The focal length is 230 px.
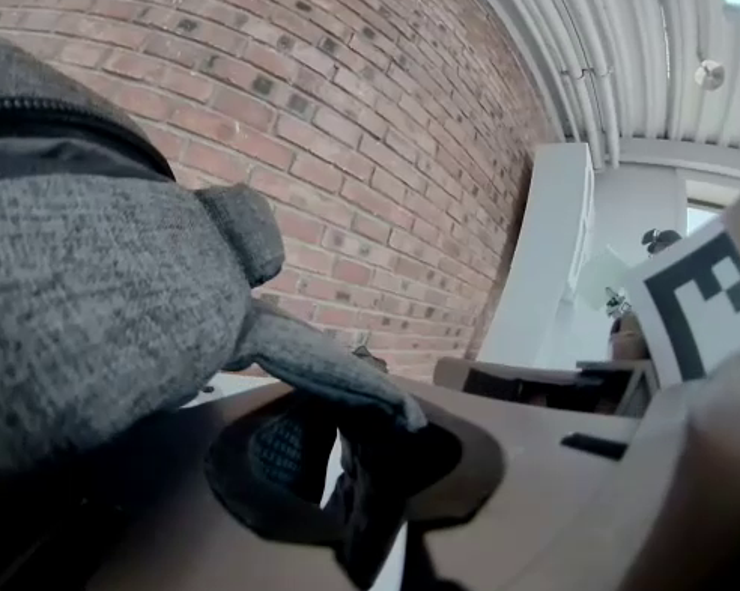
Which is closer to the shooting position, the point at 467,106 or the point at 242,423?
the point at 242,423

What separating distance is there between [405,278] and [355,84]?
1.720 feet

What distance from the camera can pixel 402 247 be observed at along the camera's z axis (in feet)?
2.021

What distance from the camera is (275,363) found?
0.065 metres

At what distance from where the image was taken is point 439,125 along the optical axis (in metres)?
0.557

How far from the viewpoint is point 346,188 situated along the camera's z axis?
0.464 m

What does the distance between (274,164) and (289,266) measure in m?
0.209

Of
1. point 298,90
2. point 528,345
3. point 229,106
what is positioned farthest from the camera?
point 528,345

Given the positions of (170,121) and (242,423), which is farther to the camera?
(170,121)

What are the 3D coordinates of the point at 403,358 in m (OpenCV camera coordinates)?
(0.118, 0.221, 0.790)

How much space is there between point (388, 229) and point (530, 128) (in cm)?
117.2

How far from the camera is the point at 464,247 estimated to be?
79.4 centimetres

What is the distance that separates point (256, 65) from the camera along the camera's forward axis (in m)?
0.263

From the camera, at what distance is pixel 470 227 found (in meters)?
0.785

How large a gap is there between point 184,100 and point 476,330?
1.290 m

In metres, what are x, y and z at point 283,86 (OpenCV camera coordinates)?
(-0.161, -0.402, 0.308)

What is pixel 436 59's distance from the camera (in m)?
0.472
